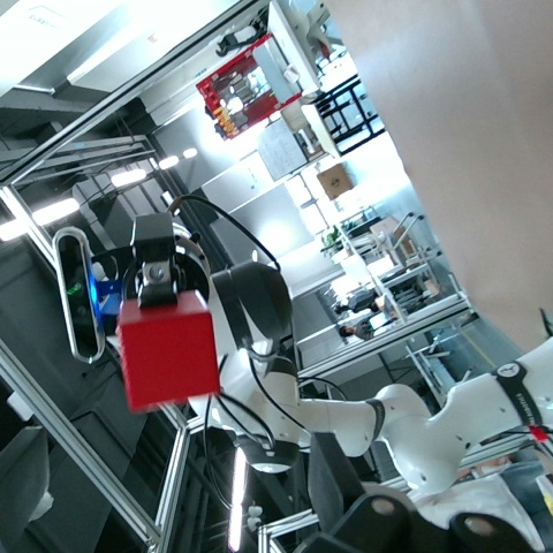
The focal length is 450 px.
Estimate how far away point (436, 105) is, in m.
0.901
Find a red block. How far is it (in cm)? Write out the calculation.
Pixel: (167, 340)
Edge pixels: (161, 305), (175, 402)
Size in pixels = √((175 - 161)² + (402 - 305)²) = 98 px
Actual size ≈ 5.6 cm
Depth = focal length × actual size / size in pixels = 450 × 5.6 / 98 = 25.7 cm
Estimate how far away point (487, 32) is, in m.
0.592
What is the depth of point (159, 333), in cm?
24.9
